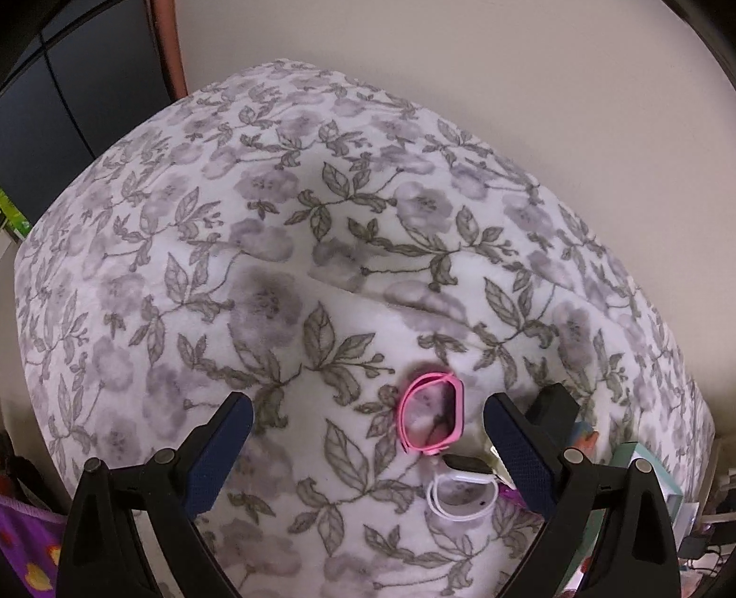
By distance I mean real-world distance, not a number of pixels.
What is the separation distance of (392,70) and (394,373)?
474 mm

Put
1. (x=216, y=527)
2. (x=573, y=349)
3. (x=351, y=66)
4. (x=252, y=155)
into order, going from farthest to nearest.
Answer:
(x=351, y=66) → (x=252, y=155) → (x=573, y=349) → (x=216, y=527)

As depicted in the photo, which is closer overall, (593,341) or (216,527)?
(216,527)

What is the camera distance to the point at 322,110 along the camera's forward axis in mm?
356

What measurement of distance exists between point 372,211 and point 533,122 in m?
0.280

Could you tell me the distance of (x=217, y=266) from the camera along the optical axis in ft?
0.768

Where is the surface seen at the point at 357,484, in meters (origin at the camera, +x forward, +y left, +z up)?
(0.181, 0.007, -0.134)

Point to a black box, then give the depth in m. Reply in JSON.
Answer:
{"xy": [556, 405], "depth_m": 0.191}

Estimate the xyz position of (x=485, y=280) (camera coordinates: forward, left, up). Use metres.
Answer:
(0.261, -0.112, 0.019)

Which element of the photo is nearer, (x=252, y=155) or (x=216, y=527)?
(x=216, y=527)

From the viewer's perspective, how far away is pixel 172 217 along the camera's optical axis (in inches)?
10.17

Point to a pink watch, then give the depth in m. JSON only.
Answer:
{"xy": [431, 415], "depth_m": 0.207}

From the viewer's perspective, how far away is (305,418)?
19.7cm

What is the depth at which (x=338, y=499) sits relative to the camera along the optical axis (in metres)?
0.174

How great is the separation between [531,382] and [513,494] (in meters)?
0.101

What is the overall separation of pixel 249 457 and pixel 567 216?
0.455 m

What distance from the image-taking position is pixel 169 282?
22.7 centimetres

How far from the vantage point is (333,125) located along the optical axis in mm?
341

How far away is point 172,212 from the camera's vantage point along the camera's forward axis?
0.261m
